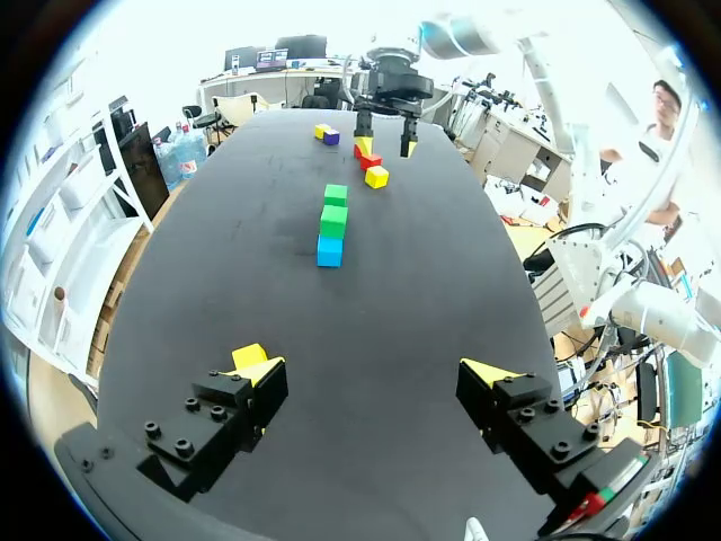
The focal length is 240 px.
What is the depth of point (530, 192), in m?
1.75
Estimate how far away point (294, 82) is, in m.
1.92
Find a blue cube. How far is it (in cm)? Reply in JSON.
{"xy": [329, 247], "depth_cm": 29.0}
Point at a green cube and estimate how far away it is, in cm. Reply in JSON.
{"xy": [334, 216], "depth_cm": 28.1}
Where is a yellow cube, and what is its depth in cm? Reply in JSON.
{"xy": [376, 175], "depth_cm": 40.6}
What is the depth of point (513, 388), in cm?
6.3
